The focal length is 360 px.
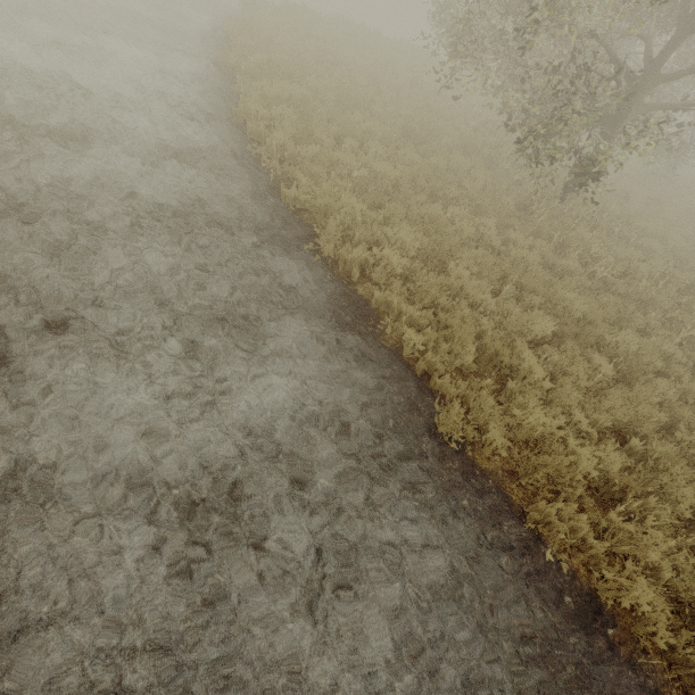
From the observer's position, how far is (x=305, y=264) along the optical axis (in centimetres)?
608

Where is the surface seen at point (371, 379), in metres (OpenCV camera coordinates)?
(0.32, 0.43, 4.91)

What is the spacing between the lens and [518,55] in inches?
405

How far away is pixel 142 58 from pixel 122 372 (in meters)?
10.7

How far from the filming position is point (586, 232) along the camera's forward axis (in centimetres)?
1045

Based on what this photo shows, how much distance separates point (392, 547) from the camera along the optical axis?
11.8 feet

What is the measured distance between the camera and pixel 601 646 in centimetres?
358

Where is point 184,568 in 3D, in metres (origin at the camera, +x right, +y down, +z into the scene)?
(-1.34, 1.82, 2.97)

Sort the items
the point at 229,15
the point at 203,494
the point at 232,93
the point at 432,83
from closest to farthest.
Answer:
the point at 203,494, the point at 232,93, the point at 229,15, the point at 432,83

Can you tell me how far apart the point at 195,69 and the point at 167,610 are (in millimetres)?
12985

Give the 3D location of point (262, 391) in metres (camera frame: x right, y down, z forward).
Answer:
(-1.01, 0.53, 4.27)

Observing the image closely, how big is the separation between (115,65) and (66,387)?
9.77 metres

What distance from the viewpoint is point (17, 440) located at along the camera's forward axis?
10.4 feet

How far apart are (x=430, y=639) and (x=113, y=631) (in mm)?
2552

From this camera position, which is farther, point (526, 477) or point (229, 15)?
point (229, 15)

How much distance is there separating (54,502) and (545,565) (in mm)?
4778

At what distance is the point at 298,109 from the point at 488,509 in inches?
395

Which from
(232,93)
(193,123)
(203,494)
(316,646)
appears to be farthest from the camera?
(232,93)

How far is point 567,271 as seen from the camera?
8603mm

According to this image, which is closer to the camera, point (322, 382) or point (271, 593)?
point (271, 593)

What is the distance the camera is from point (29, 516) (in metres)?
2.85

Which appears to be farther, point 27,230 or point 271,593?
point 27,230

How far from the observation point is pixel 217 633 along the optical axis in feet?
9.12
